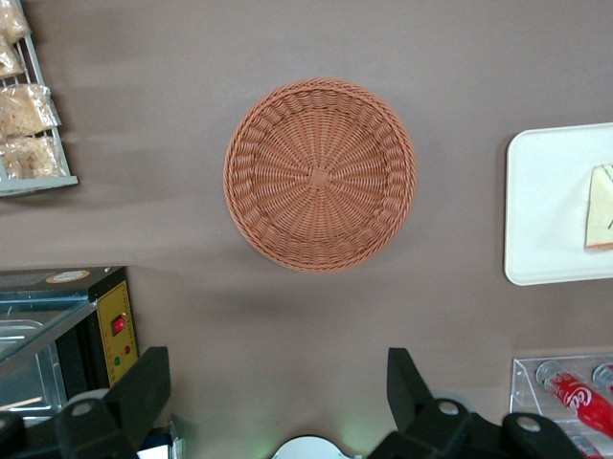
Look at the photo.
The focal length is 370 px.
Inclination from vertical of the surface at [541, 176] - 90°
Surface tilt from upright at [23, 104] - 82°
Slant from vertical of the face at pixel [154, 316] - 90°
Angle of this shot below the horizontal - 79°
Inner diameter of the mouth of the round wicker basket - 27.5 cm
